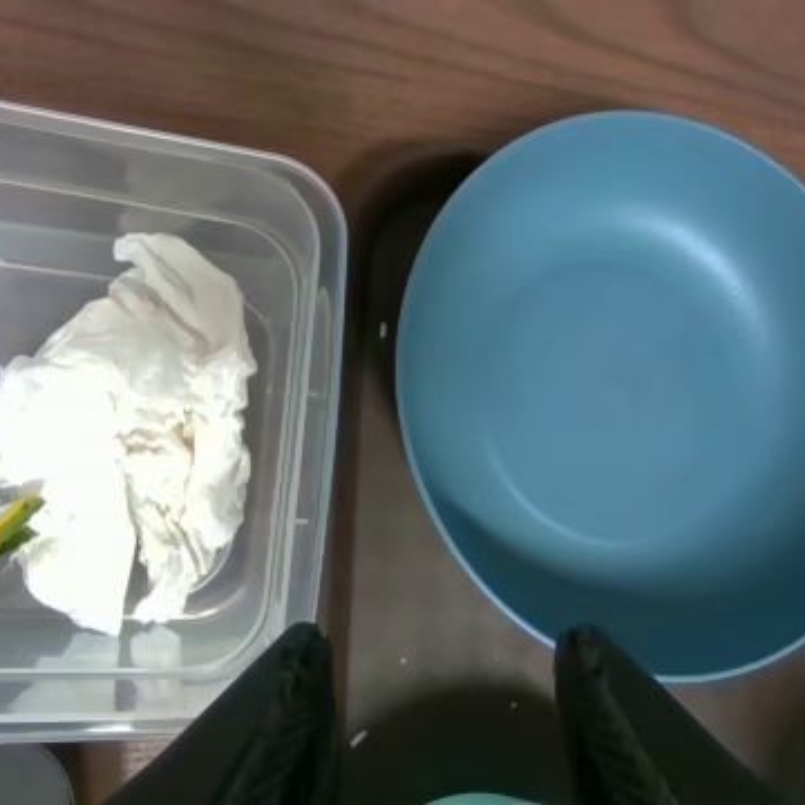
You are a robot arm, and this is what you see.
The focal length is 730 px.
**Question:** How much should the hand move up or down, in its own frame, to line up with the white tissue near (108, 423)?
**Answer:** Move the gripper 20 mm down.

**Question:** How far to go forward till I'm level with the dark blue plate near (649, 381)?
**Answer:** Around 207 mm forward.

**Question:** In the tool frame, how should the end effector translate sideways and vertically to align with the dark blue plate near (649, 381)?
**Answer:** You'd move 88 mm right and 53 mm down.

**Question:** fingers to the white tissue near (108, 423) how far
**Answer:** Estimated at 141 mm.

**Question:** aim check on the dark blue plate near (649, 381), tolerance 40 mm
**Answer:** no

